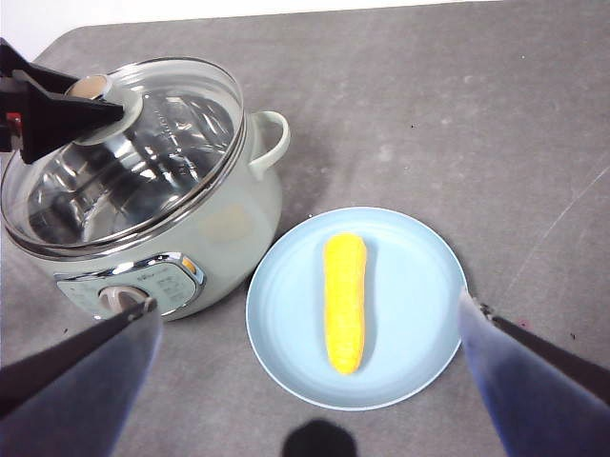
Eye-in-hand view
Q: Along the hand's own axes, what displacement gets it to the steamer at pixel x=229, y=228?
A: left by 73 mm, down by 66 mm, forward by 238 mm
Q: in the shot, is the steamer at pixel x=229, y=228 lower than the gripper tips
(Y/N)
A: N
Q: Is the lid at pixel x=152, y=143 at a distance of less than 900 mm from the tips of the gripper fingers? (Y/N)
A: Y
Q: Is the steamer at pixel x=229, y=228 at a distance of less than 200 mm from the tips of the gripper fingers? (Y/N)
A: N
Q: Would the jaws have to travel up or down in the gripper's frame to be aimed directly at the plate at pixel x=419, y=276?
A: down
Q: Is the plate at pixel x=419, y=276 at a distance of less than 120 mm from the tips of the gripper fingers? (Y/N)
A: N
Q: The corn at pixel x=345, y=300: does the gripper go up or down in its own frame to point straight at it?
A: down
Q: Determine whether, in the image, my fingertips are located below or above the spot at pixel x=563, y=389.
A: above
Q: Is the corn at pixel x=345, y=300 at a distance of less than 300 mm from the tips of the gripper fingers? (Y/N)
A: Y
